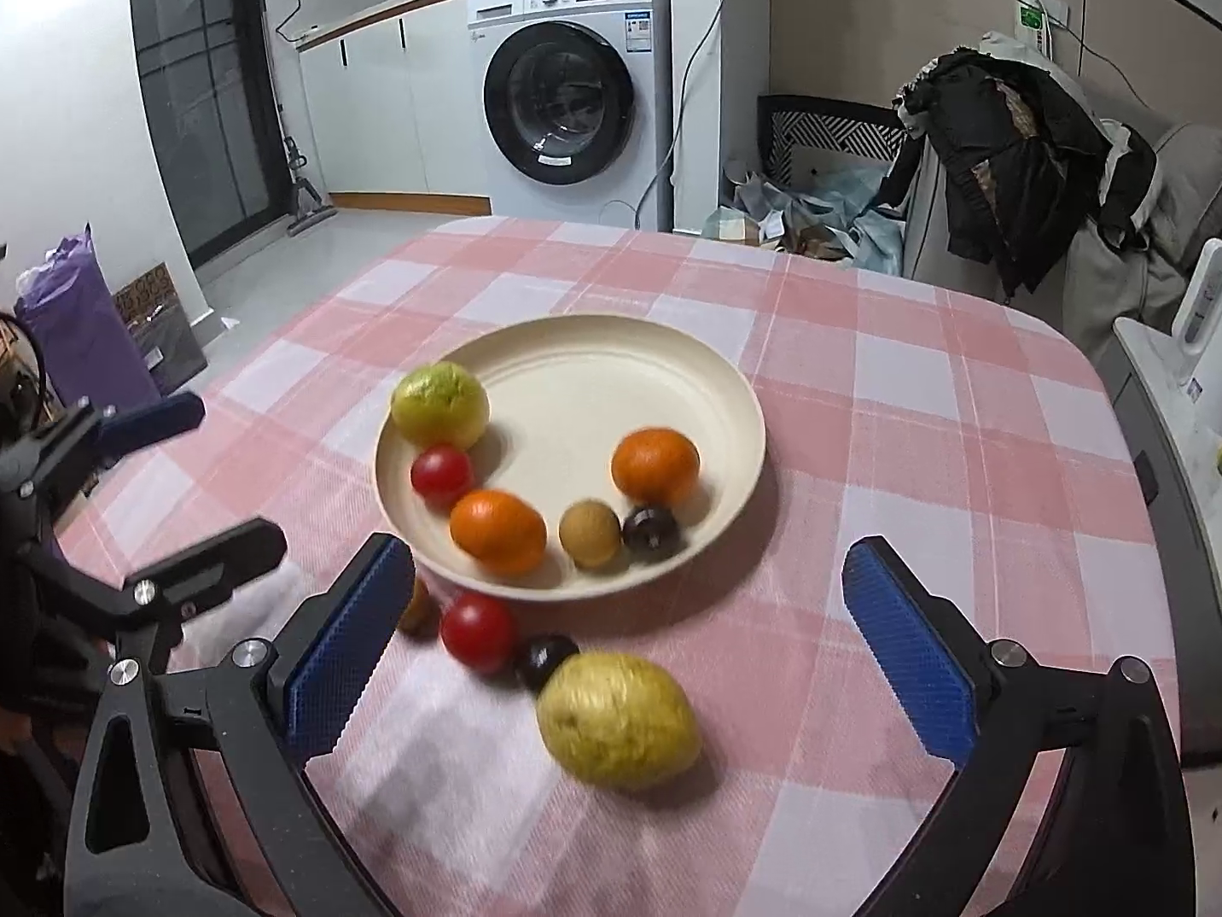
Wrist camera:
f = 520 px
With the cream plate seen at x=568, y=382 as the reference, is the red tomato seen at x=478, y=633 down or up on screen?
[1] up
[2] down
2
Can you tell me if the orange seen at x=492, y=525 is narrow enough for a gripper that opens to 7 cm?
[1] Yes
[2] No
1
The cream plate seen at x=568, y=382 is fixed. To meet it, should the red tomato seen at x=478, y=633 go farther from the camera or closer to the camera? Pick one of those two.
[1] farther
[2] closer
1
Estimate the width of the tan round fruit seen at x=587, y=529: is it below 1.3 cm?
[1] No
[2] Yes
1
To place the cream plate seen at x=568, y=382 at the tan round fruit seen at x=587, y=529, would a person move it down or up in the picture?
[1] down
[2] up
1
